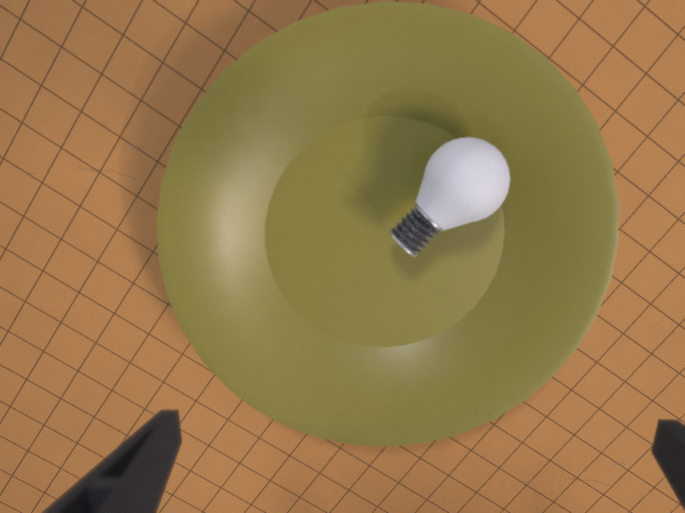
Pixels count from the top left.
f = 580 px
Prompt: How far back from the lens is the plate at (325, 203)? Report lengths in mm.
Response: 187mm.

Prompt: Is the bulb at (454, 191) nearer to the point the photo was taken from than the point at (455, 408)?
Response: Yep.

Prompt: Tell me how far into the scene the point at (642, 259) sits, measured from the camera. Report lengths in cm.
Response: 19.7cm.

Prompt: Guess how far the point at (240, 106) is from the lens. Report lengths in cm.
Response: 16.8cm.

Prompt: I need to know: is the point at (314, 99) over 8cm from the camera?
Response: Yep.

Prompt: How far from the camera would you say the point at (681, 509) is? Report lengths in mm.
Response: 228mm.

